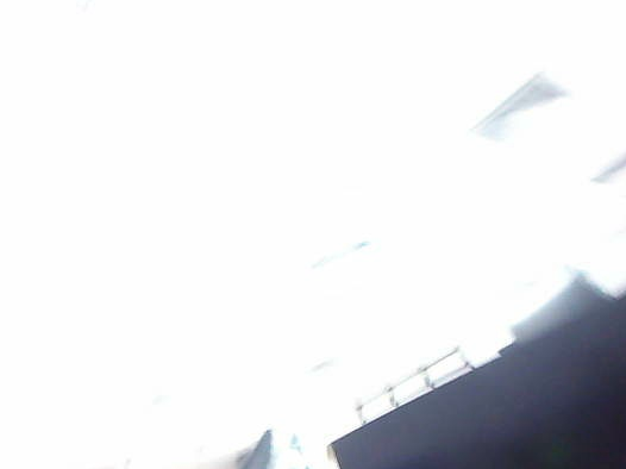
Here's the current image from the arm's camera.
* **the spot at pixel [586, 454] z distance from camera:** 50.3 centimetres
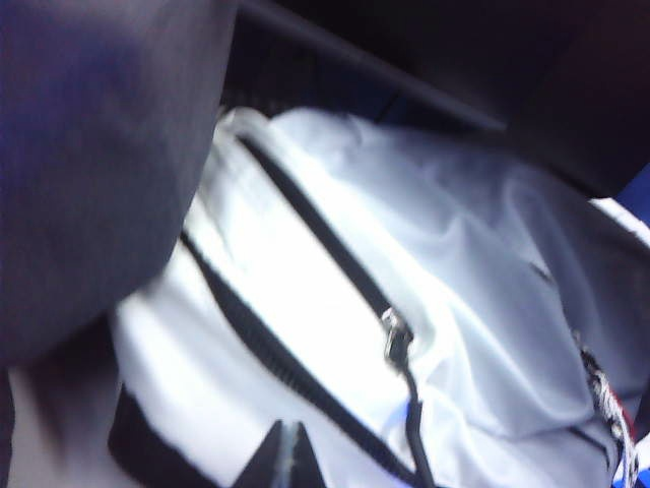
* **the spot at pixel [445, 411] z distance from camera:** 22.1 centimetres
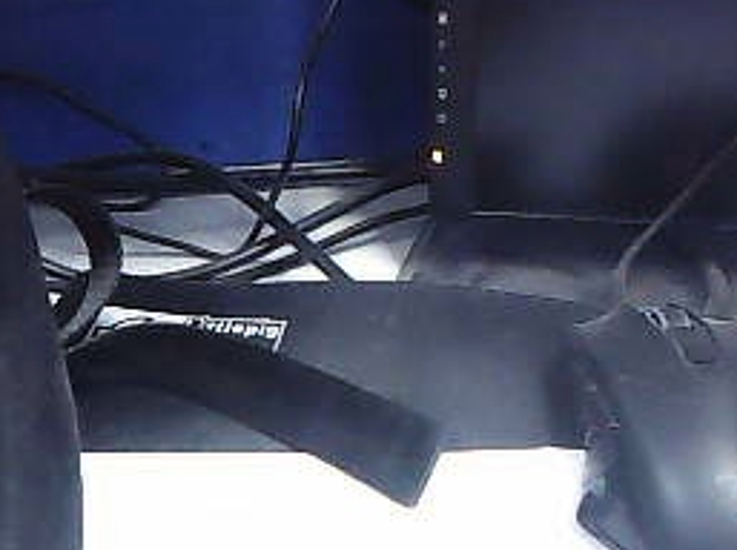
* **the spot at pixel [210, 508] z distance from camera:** 39.3 centimetres
